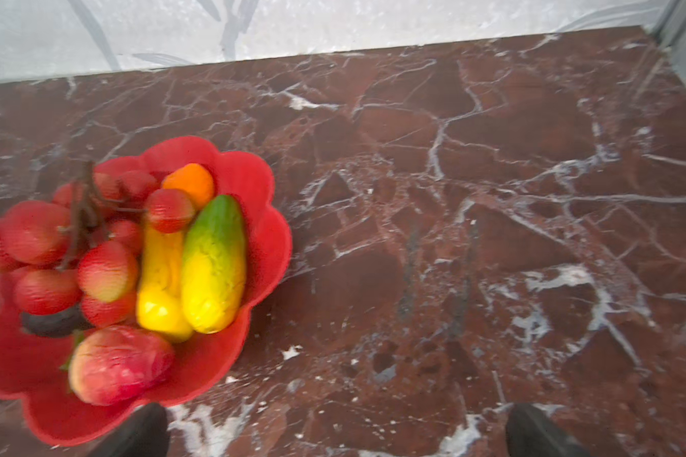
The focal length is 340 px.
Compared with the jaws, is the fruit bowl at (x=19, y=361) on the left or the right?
Should be left.

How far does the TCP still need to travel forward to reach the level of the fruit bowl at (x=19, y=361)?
Still 5.2in.

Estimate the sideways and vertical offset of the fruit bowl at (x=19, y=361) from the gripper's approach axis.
You'd move 9.4in left and 4.8in down.

